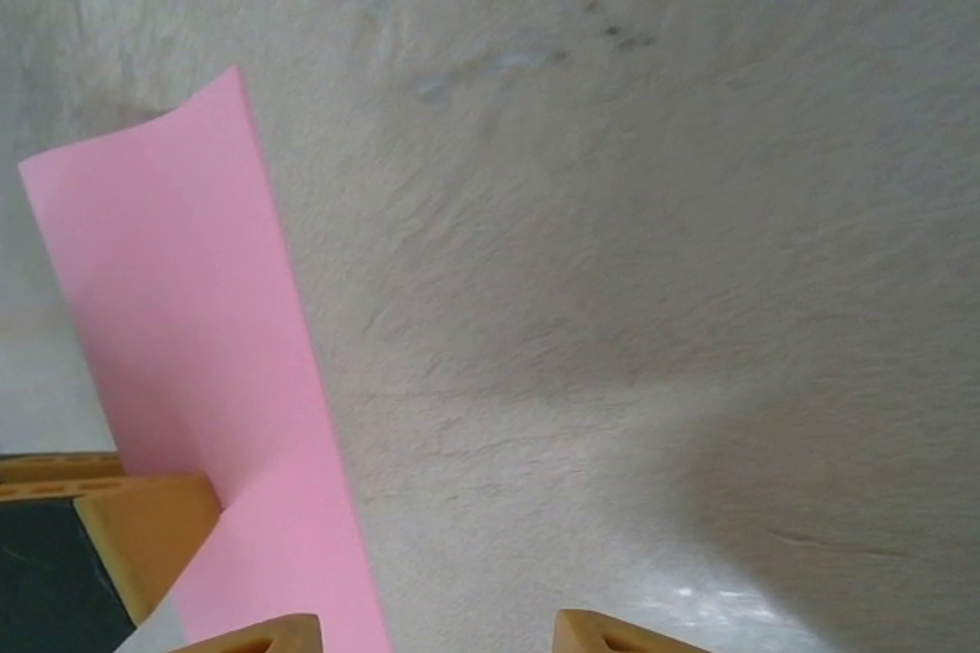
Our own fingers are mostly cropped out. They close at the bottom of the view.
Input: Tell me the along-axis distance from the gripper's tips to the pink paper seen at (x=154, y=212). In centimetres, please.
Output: 12.1 cm
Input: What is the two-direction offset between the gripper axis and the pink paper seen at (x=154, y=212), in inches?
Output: left by 3.2 in, up by 1.4 in
